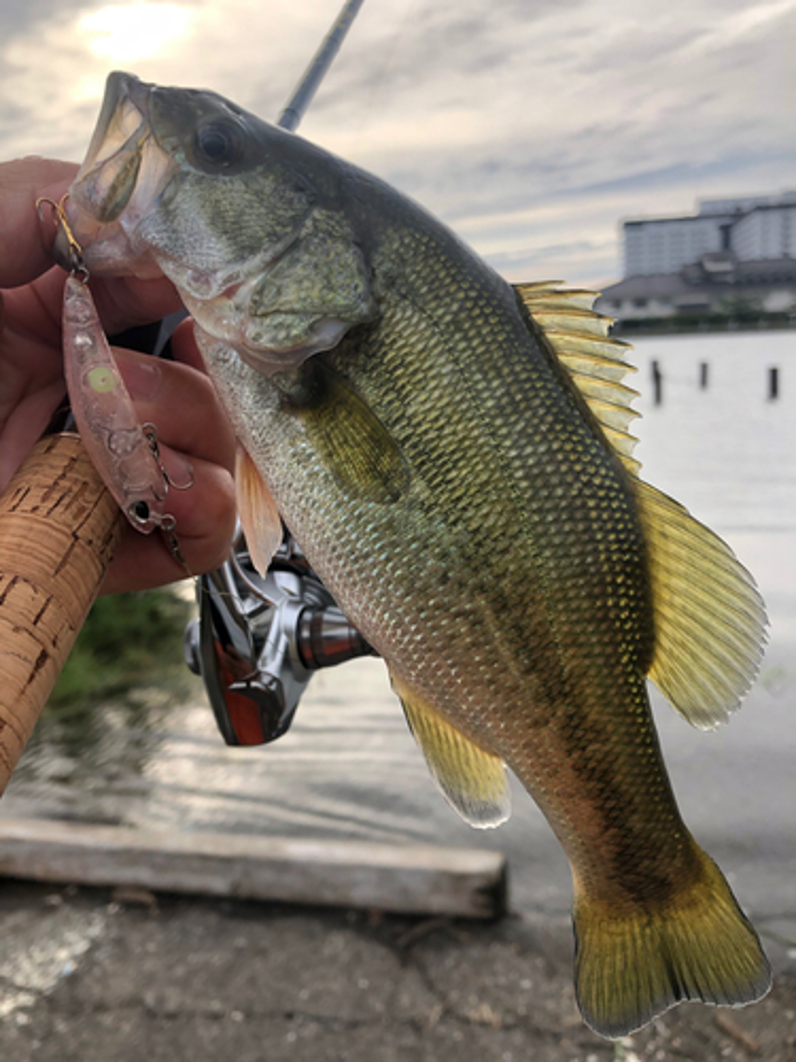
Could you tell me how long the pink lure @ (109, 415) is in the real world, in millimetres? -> About 54 mm, I think.
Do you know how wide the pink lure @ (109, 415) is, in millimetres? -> It measures about 12 mm.
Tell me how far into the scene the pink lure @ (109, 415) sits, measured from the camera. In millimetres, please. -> It's about 248 mm away.
